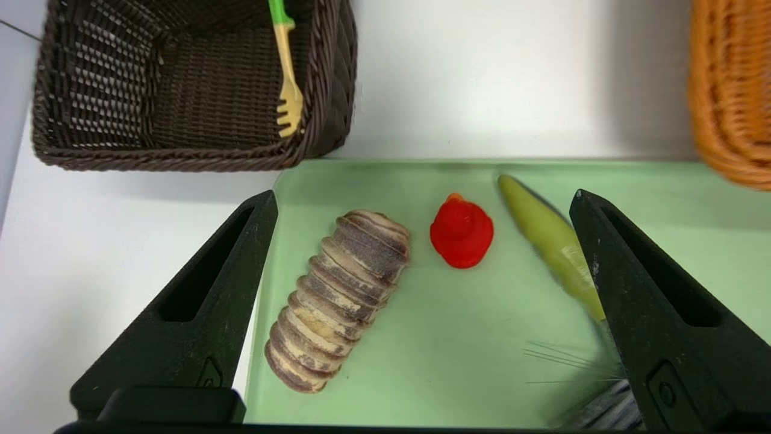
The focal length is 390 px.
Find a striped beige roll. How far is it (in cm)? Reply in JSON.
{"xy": [338, 297], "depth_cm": 28.9}
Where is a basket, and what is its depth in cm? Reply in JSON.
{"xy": [159, 79], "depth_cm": 43.2}
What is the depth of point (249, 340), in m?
0.358
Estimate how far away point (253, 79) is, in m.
0.393
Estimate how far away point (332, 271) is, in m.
0.291
